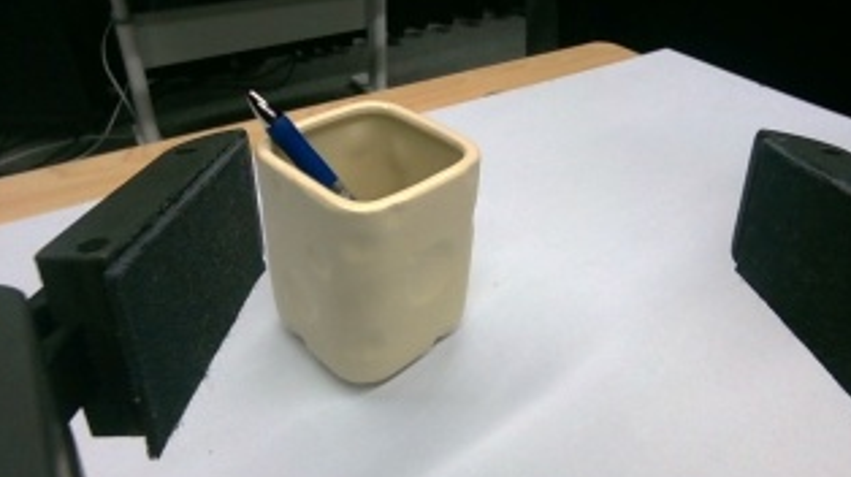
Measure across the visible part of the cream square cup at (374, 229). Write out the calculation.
Real size ≈ 13.2 cm
Edges: (362, 104), (389, 374)
Size in pixels = √((389 - 362)² + (374 - 104)²) = 271 px
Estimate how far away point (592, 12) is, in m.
1.58
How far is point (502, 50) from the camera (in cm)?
258.9
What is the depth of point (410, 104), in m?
0.60
